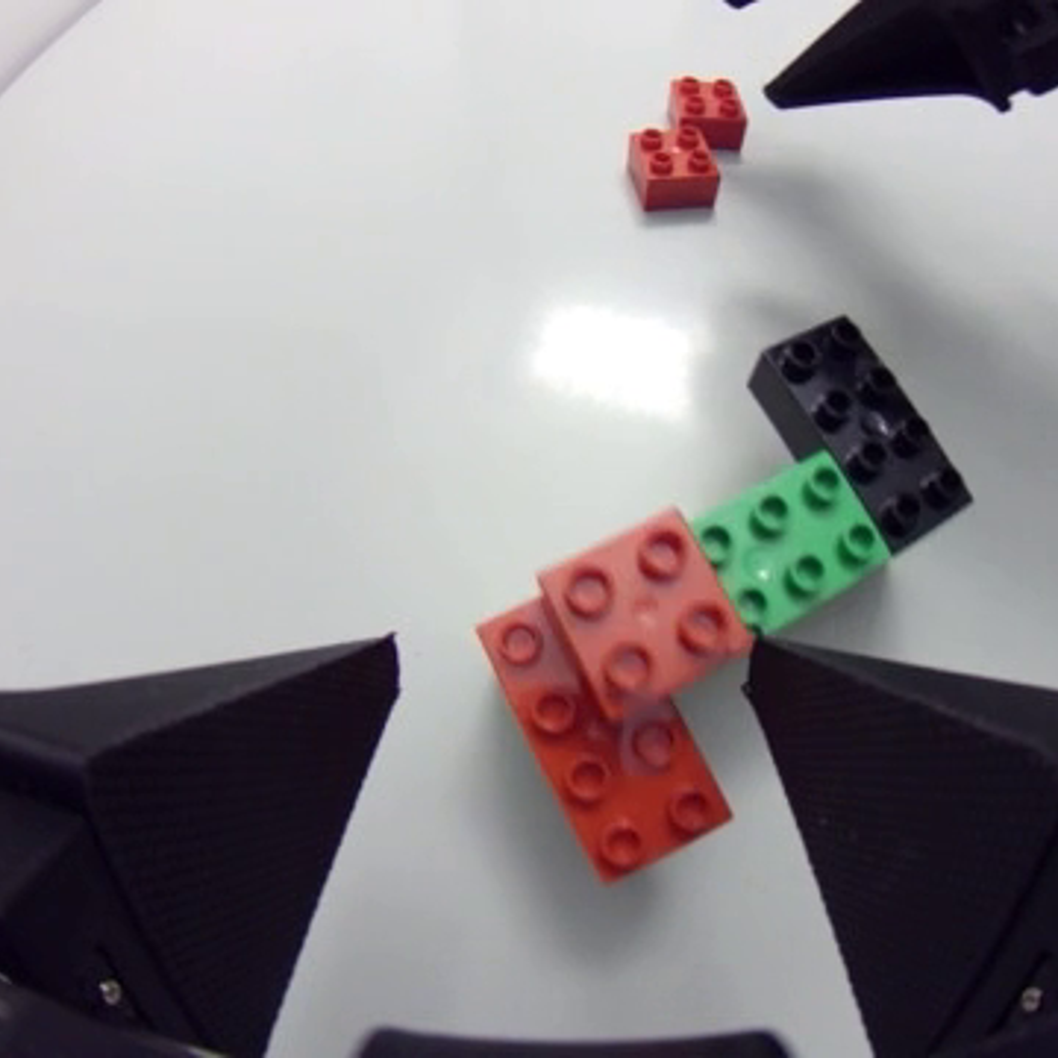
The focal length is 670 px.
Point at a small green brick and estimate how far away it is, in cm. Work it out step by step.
Location: (792, 539)
Edge pixels: (758, 484), (822, 600)
Size in the image = √((822 - 758)² + (600 - 484)²) = 132 px
Physical size ≈ 3.0 cm
Depth = focal length · physical size / size in the image = 670 · 3.0 / 132 = 15.2 cm
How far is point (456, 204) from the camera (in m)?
0.261
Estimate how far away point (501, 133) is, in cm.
27.9
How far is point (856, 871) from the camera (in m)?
0.074
